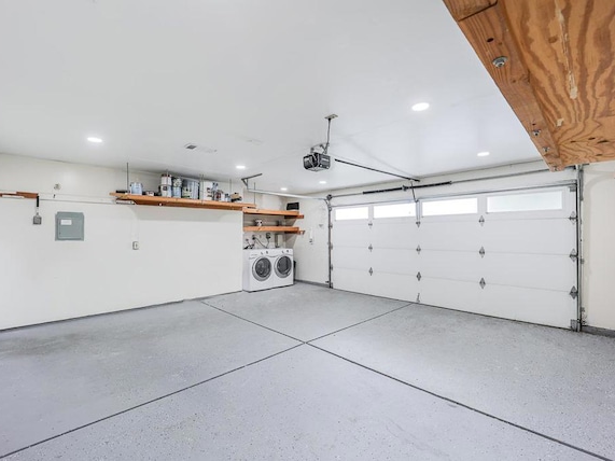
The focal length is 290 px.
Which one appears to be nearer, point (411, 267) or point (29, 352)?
point (29, 352)

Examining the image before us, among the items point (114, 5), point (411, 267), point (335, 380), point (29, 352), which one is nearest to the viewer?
point (114, 5)

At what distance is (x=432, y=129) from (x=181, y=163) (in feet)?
11.7

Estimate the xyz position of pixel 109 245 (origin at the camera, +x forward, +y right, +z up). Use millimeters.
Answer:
(4610, -3182, -234)

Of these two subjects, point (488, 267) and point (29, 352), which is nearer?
point (29, 352)

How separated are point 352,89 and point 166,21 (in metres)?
1.29

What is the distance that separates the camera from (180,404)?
2.20 metres

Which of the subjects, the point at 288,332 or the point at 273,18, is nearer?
the point at 273,18

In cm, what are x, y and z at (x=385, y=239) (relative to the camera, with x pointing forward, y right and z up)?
(607, 162, -19)

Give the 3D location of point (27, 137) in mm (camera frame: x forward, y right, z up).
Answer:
(3206, -3139, 1044)

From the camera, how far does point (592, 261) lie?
380cm

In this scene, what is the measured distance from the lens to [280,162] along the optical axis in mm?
4389

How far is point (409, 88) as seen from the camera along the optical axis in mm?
2194

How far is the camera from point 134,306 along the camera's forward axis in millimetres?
4860

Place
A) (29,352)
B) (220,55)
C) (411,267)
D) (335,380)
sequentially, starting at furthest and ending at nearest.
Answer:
(411,267) > (29,352) > (335,380) > (220,55)

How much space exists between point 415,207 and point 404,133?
2795mm

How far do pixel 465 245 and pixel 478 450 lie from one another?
12.3ft

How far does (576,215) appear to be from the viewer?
392cm

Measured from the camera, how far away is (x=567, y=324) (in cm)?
397

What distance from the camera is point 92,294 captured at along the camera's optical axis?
445 cm

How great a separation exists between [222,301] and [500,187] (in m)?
5.20

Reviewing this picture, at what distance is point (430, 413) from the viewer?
2.12 meters

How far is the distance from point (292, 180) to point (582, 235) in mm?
4542
